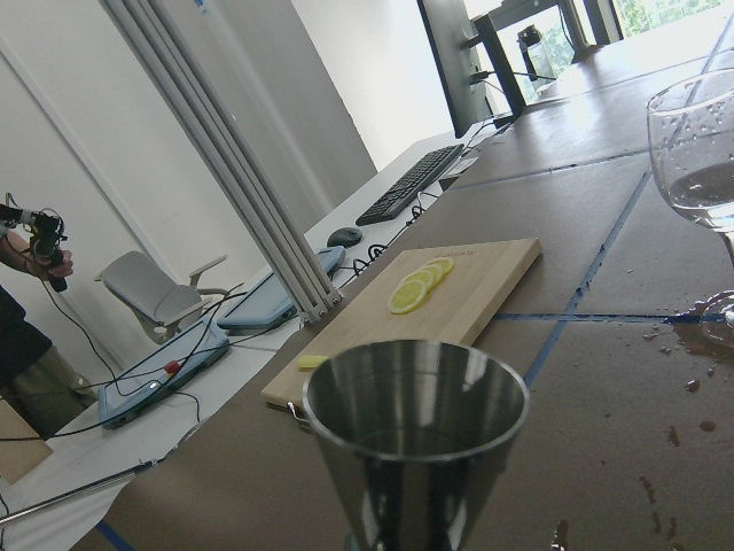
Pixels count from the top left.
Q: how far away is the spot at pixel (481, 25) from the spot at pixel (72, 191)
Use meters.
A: That's roughly 1.923 m.
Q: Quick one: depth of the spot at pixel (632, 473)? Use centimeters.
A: Close to 36.2 cm.
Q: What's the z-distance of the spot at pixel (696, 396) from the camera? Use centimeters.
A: Depth: 39.1 cm.
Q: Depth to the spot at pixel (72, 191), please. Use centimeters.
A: Its depth is about 237.3 cm.
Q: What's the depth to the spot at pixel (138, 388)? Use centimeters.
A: Its depth is about 110.9 cm.
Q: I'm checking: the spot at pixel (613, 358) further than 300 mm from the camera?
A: Yes
